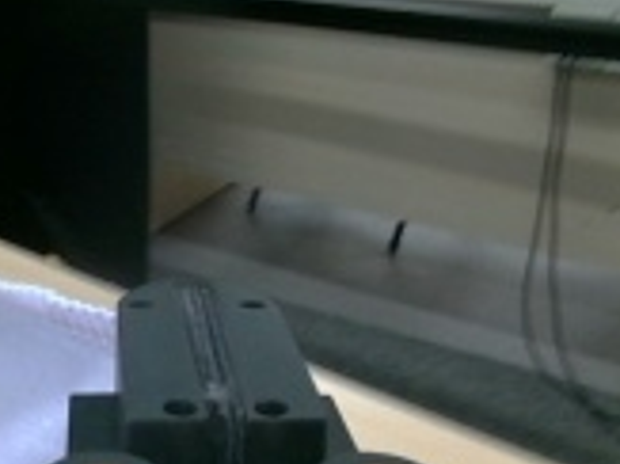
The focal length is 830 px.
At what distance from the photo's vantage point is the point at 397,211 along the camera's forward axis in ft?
5.607

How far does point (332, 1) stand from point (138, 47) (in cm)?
34.4

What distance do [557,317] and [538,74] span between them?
57.5cm

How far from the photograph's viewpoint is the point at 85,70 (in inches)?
57.55

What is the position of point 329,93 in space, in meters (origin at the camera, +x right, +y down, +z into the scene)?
(0.027, -0.266, 1.672)

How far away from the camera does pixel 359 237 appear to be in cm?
216.7

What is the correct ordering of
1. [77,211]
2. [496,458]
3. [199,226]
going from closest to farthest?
[496,458]
[77,211]
[199,226]

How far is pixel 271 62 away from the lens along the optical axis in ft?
5.593

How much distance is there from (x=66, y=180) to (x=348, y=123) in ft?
1.832

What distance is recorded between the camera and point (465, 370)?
5.557ft

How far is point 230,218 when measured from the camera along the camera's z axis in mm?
2247

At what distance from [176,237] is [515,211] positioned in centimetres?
89.5

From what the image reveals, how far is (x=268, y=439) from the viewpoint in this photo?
78mm

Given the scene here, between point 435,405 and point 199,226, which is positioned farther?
point 199,226

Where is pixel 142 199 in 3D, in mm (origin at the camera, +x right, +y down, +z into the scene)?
(-320, -64, 1570)

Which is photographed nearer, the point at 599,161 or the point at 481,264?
the point at 599,161

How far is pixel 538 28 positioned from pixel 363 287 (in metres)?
0.888

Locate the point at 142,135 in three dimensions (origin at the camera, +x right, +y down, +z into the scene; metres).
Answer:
(-0.306, -0.178, 1.503)

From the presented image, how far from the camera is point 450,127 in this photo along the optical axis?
5.219 feet

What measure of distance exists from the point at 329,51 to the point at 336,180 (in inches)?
10.20

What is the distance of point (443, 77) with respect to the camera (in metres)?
1.558

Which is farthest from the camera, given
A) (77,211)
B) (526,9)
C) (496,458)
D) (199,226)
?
(199,226)

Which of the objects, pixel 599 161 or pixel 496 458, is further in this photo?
pixel 599 161
